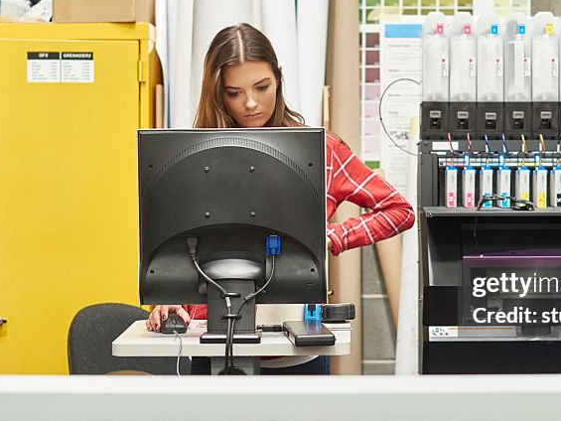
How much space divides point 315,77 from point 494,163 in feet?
3.11

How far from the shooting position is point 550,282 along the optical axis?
2.54 m

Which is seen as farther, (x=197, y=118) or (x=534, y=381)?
(x=197, y=118)

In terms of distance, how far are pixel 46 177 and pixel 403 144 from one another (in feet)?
4.64

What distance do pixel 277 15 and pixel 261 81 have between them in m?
0.98

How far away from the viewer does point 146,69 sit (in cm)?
336

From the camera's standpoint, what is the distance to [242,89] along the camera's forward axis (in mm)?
2571

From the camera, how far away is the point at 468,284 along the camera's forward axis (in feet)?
8.47

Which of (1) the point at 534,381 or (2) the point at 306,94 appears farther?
(2) the point at 306,94

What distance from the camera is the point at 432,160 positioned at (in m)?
2.86

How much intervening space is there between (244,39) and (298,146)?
0.74 metres

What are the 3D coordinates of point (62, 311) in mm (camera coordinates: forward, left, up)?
(3399, 796, -368)

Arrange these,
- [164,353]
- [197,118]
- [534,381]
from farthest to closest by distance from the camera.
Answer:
[197,118]
[164,353]
[534,381]

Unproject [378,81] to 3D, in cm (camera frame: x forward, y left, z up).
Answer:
(376, -41, 54)

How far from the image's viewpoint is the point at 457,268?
2.60 meters

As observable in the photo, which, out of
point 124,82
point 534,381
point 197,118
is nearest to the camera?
point 534,381

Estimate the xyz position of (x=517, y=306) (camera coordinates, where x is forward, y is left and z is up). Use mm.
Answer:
(2557, -682, -276)

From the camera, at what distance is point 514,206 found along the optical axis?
8.98 feet

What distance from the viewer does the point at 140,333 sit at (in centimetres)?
214

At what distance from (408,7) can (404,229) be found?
1.49m

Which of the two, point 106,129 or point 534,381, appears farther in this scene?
point 106,129

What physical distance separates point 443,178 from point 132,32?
4.31 ft

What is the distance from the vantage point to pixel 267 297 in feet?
6.42
